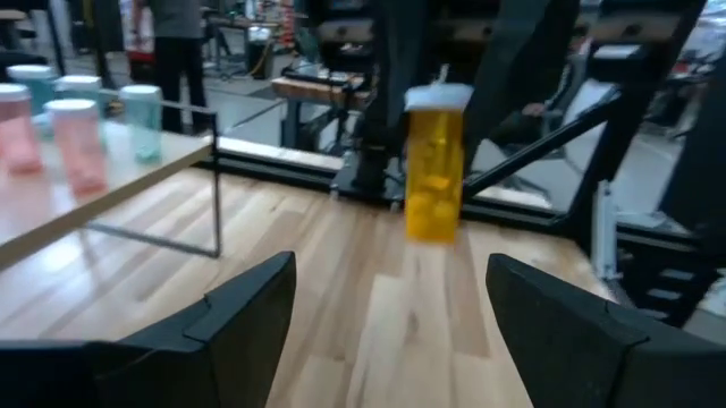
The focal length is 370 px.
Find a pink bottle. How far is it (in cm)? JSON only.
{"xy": [72, 112], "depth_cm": 23.7}
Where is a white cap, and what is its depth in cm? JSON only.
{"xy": [36, 73], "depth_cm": 31.3}
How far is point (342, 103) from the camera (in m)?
1.60
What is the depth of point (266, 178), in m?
0.67
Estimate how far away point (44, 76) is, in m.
0.32
